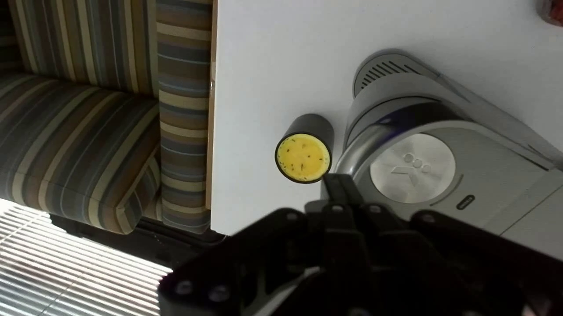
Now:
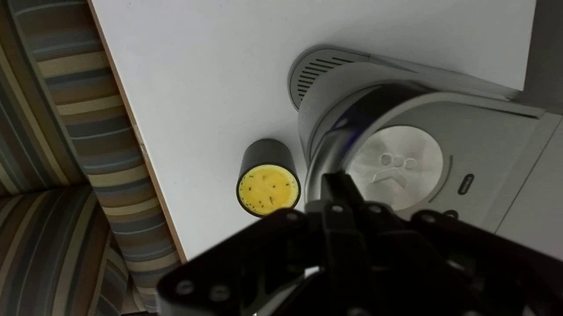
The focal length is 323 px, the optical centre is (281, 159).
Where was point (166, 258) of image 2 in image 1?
[194, 185]
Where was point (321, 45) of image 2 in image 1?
[399, 50]
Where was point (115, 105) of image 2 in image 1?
[204, 39]
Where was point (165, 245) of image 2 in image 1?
[198, 173]
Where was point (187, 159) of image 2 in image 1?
[244, 107]
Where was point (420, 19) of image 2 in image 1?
[501, 58]
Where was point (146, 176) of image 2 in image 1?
[205, 109]
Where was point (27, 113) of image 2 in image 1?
[127, 20]
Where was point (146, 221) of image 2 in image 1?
[191, 147]
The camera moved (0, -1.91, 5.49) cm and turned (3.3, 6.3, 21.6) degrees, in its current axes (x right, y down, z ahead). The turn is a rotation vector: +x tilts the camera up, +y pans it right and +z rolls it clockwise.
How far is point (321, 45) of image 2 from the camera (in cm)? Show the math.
Same point in image 1: (399, 50)
Lens distortion: small
With the camera's turn undone = (399, 50) rotated by (-3.3, -6.3, -21.6) degrees = (317, 45)
Parallax in x = 317 - 321 = -4 px, too small to triangulate
Estimated depth ≈ 46.9 cm
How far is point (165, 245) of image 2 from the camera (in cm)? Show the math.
Same point in image 1: (198, 173)
Lens distortion: small
With the camera's turn undone = (198, 173) rotated by (-3.3, -6.3, -21.6) degrees = (174, 230)
Parallax in y = 230 - 245 = -15 px
Pixels from centre = 230 - 159 = 71 px
Depth = (focal length · move down - pixels from centre · move ahead) / parallax = (323 · (-1.91) - 71 · 5.49) / (-15) = (-616.93 - 389.79) / (-15) = -1006.72 / (-15) = 67.1 cm
